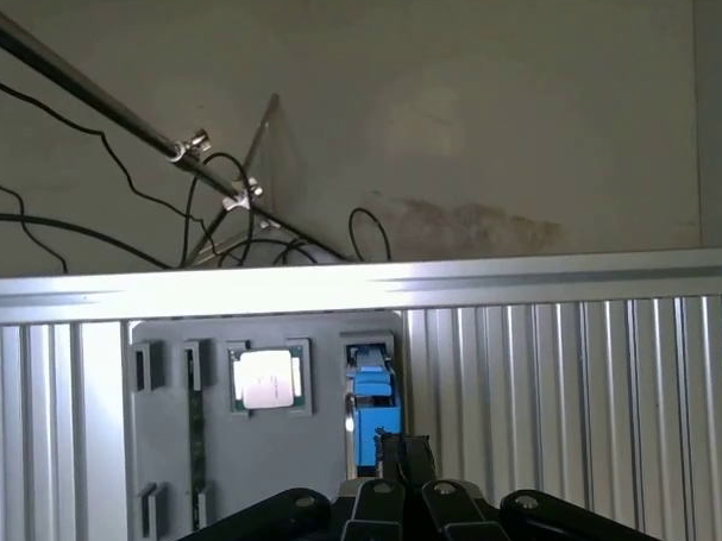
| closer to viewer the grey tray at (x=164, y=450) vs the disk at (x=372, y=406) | the disk |
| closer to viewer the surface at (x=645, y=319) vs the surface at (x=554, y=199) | the surface at (x=645, y=319) |
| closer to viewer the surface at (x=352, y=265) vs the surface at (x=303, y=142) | the surface at (x=352, y=265) |
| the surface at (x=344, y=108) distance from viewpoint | 4.1 feet |
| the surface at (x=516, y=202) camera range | 4.0 feet |
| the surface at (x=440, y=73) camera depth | 4.1 feet |
